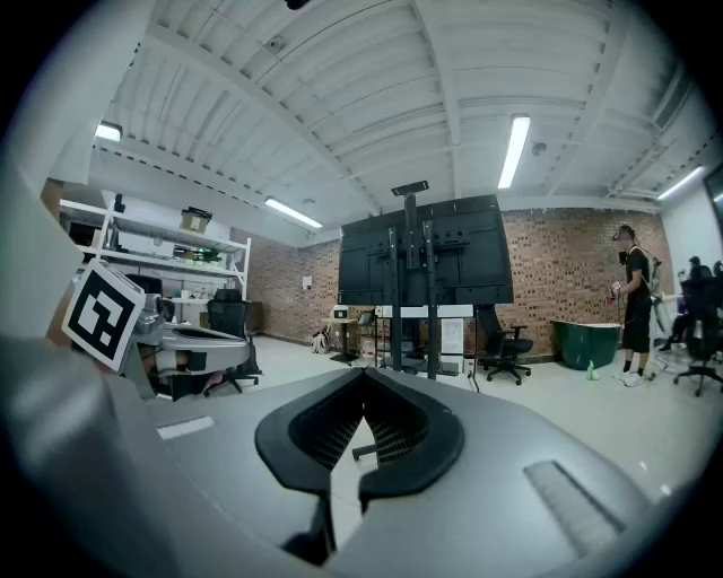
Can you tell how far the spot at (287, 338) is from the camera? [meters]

3.93m

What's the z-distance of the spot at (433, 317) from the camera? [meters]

0.84m

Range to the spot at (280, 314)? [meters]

4.12m

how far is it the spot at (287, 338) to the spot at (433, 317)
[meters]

4.00m

